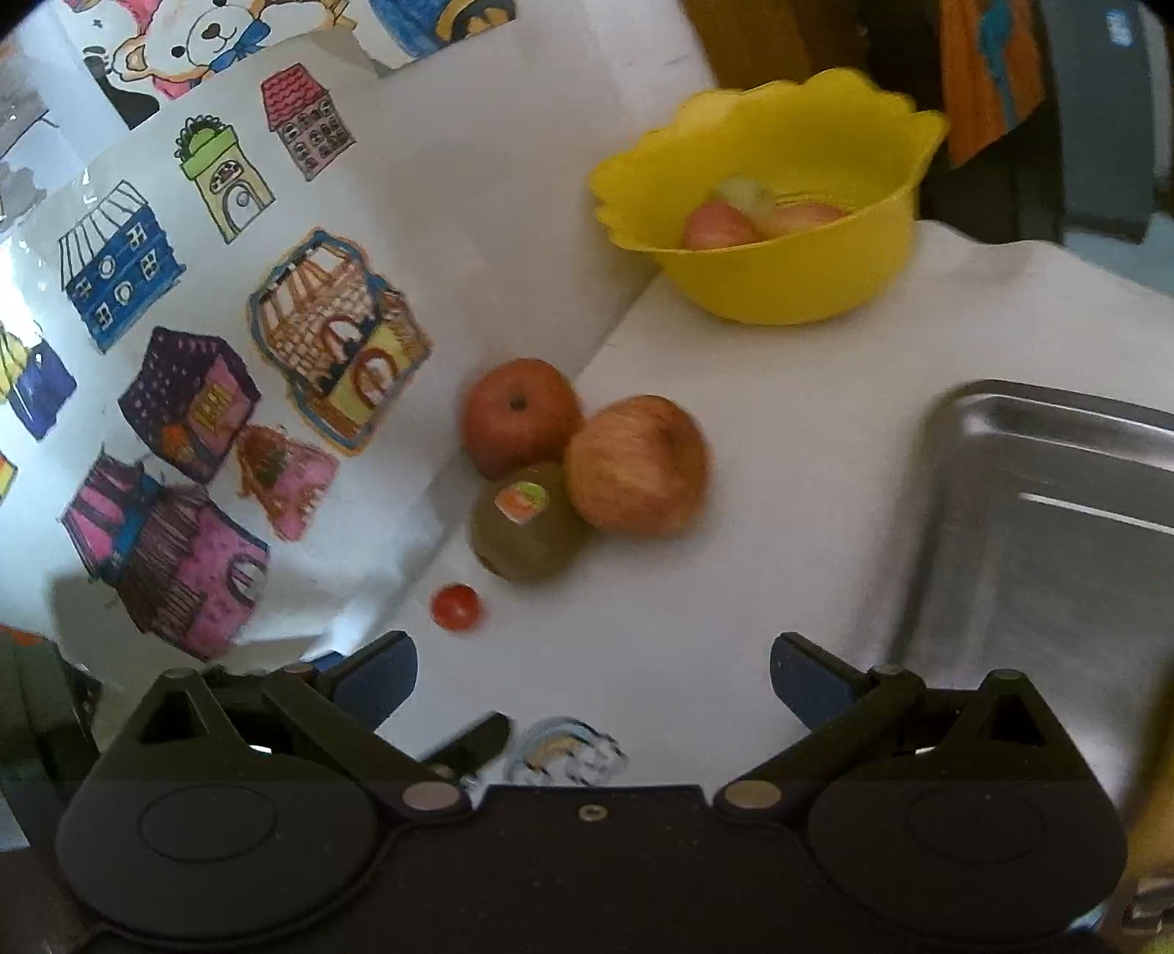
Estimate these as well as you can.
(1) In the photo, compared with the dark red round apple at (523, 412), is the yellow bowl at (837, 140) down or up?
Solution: up
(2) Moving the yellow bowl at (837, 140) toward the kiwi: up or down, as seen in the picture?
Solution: down
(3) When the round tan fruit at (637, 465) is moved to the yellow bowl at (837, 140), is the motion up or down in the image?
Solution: up
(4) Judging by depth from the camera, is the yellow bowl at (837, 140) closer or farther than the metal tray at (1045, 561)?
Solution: farther
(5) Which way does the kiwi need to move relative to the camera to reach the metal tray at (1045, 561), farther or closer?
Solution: closer
